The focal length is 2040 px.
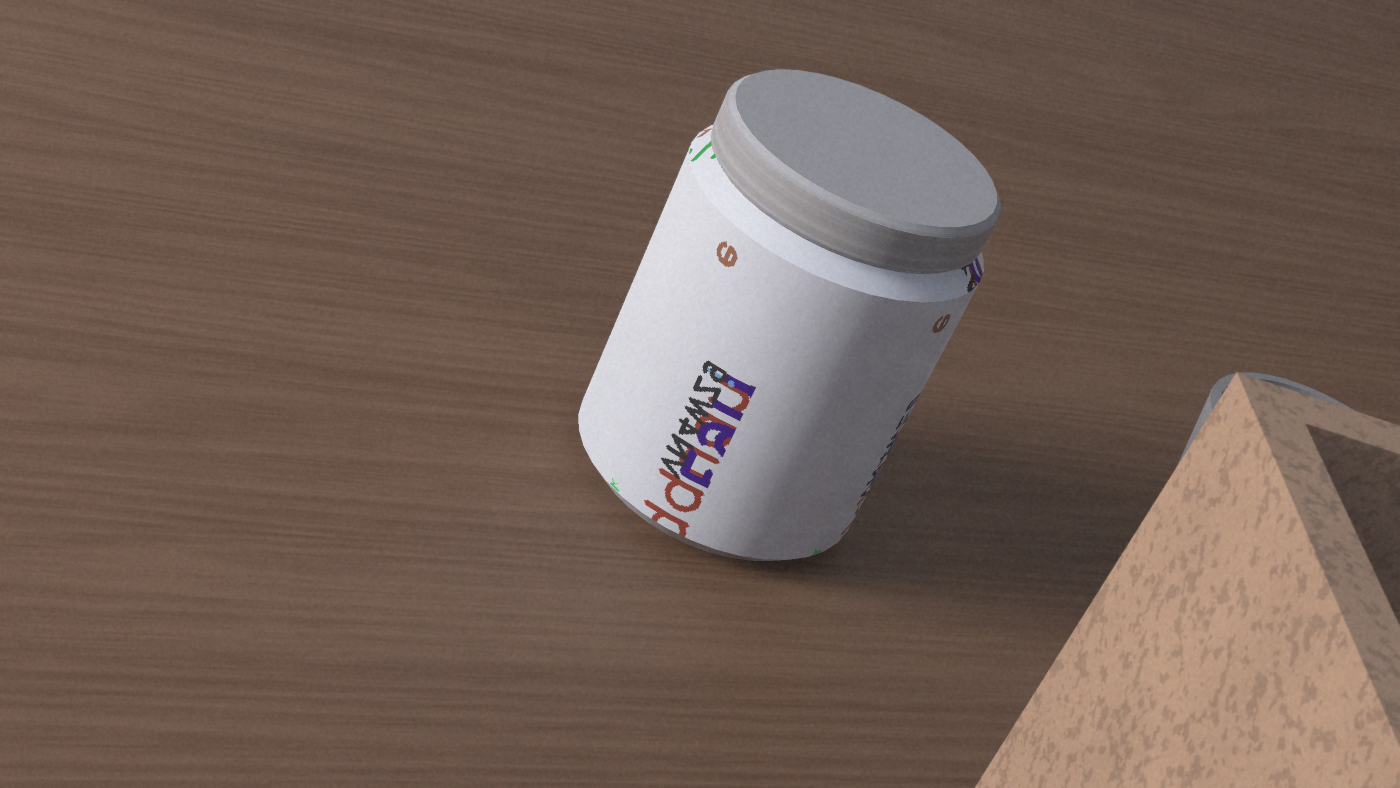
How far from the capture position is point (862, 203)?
0.517 metres

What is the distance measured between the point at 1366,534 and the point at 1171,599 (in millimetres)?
30

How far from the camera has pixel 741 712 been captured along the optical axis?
0.525 m

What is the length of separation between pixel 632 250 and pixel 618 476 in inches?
5.83

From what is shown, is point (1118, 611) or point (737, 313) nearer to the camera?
point (1118, 611)

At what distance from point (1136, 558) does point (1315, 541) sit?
0.044 metres

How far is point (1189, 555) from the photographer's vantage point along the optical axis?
0.266 meters

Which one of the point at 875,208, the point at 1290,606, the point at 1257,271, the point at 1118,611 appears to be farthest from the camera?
the point at 1257,271

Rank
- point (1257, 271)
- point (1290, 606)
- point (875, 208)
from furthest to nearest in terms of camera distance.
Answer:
point (1257, 271)
point (875, 208)
point (1290, 606)

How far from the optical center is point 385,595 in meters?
0.511

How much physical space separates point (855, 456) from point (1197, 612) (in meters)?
0.302

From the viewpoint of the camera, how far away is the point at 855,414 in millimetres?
548

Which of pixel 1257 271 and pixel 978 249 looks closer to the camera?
pixel 978 249

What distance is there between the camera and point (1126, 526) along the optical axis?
0.674m

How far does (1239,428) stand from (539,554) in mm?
308

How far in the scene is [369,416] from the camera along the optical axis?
568 mm

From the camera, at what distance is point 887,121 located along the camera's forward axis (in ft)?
1.856

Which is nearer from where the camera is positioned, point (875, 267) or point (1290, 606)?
point (1290, 606)

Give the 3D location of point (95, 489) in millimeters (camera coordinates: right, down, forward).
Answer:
(-149, 24, 503)

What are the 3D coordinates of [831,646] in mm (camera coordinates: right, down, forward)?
(36, 70, 562)

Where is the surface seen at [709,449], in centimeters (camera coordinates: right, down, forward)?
(0.3, 1.5, 55.2)

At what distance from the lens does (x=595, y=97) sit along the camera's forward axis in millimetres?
787

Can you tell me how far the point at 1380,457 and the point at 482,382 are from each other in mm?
369
